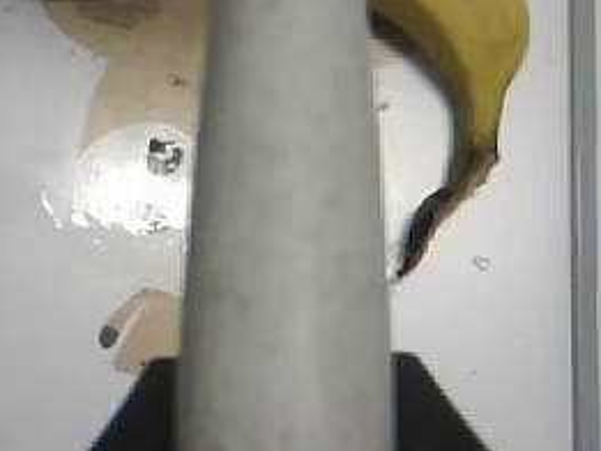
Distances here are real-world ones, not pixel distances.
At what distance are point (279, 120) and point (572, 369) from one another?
0.829 feet

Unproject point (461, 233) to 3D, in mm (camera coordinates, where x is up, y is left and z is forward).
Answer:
(-2, -48, 338)

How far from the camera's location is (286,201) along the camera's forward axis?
0.098 metres

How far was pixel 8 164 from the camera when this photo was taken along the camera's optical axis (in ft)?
1.087

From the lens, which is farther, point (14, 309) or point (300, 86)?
point (14, 309)

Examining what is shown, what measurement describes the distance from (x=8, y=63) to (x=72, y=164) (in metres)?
0.036

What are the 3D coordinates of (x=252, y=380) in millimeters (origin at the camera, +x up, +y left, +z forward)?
(-13, 4, 91)

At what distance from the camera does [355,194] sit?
103 mm

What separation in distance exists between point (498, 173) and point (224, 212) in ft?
0.829

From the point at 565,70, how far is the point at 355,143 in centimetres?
25.8

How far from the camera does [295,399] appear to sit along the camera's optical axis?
3.58 inches

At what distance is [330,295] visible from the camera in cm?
9.6

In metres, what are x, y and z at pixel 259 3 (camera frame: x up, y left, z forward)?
(0.021, 0.004, 0.109)

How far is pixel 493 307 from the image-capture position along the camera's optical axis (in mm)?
336

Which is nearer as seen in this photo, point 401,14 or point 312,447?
point 312,447

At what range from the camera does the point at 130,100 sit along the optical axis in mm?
337

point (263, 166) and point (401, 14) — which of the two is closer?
point (263, 166)

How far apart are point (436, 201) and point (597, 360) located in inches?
2.69

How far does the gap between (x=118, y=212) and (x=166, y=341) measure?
1.59 inches

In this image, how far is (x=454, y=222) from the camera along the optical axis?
1.111 feet

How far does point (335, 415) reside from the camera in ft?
0.300
